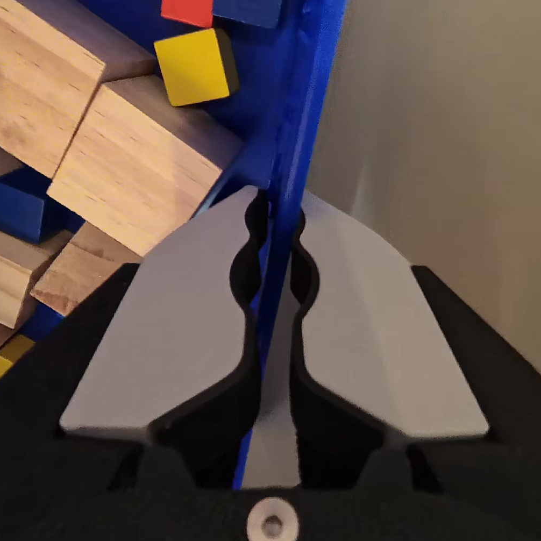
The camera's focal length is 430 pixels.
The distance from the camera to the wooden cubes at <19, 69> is 144 mm.
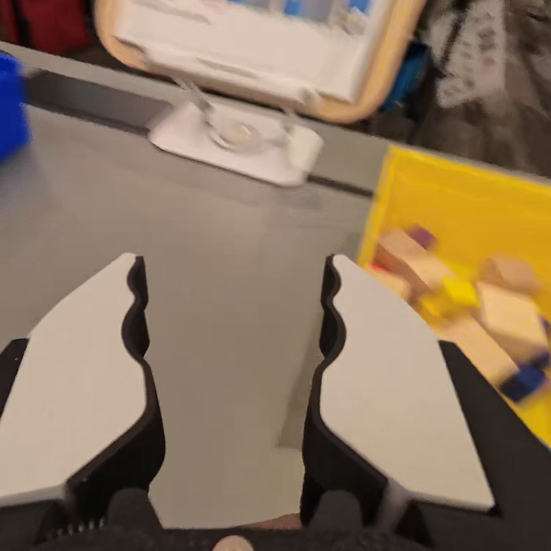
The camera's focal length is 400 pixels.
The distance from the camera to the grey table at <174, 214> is 469 mm.
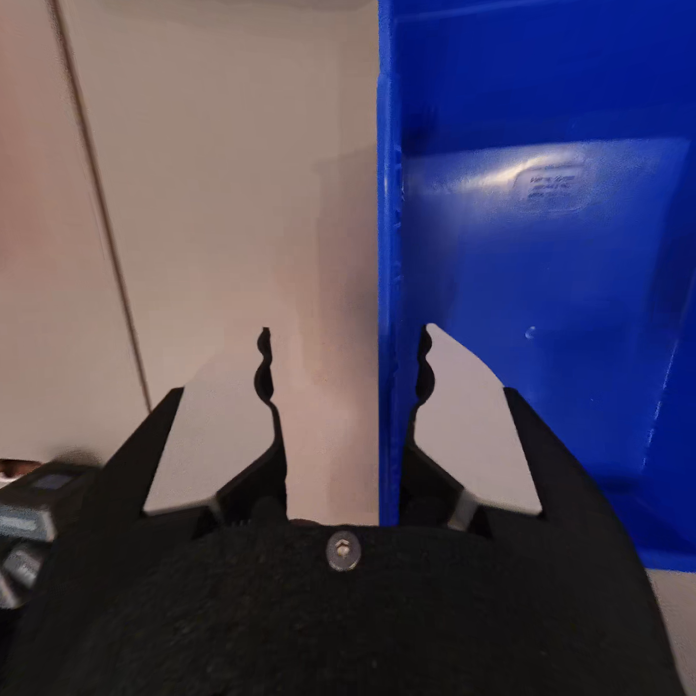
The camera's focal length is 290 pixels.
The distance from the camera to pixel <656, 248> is 184 mm.
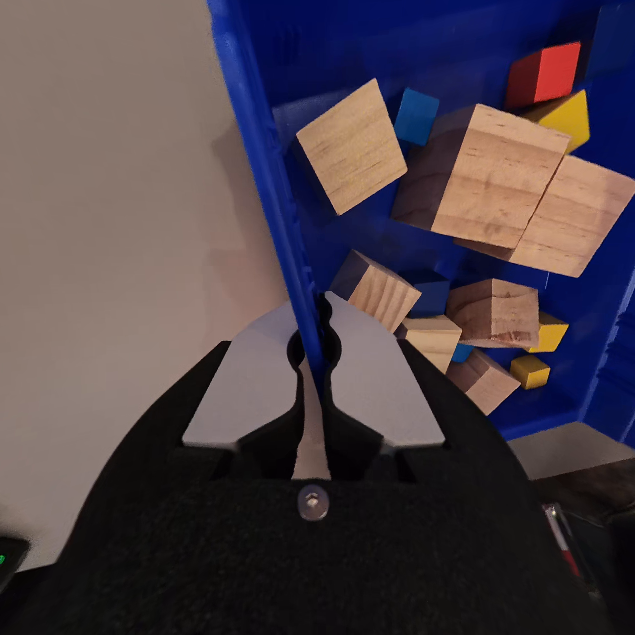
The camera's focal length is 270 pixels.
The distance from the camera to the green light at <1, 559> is 378 mm.
